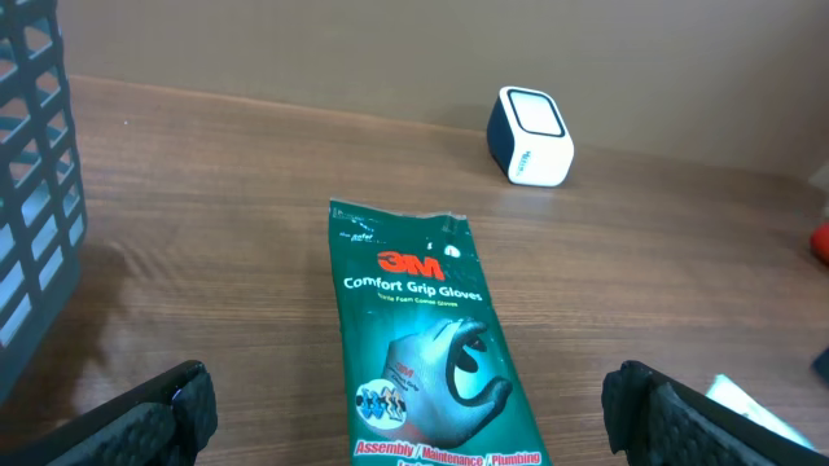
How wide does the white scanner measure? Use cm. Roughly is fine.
11
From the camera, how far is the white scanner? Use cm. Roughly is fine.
52
